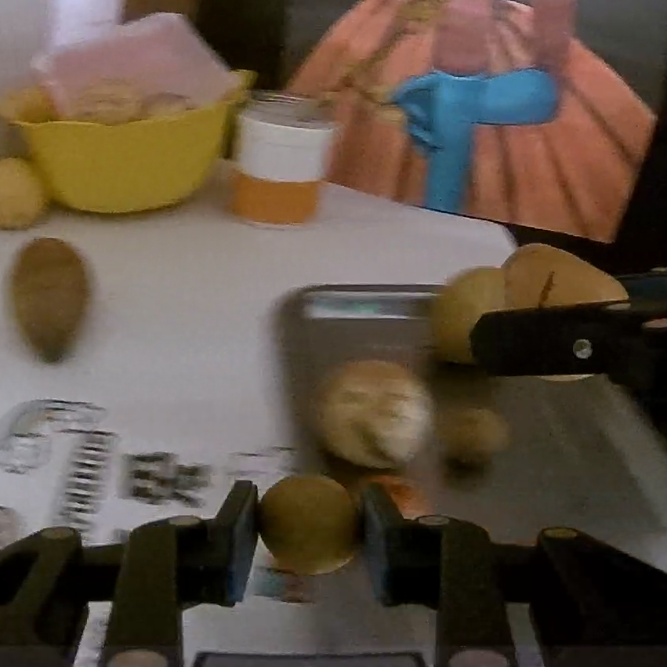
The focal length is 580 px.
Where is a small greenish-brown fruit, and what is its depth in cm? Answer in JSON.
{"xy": [309, 521], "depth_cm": 13.5}
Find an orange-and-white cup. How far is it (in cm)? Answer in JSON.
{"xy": [284, 132], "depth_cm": 43.0}
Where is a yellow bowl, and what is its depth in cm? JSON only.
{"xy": [148, 164], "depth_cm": 41.2}
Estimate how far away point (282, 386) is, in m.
0.313
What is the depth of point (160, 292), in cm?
37.4
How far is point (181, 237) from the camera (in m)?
0.444
